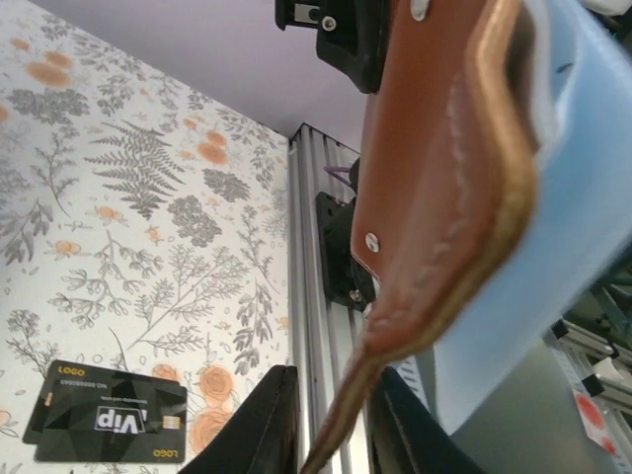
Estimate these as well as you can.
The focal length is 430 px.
**Looking at the frame, which way is the black card at x=117, y=419 from the floral table cover at x=119, y=274, up or down?**
down

**Which horizontal side of the floral table cover at x=119, y=274 does the robot's hand occupy in the photo?**
right

**To narrow the gripper's gap from the black card at x=117, y=419, is a move to the left or to the right needed?**
left

**Would going 47 centimeters forward take the gripper's fingertips beyond the floral table cover at x=119, y=274? (Y/N)**
Y

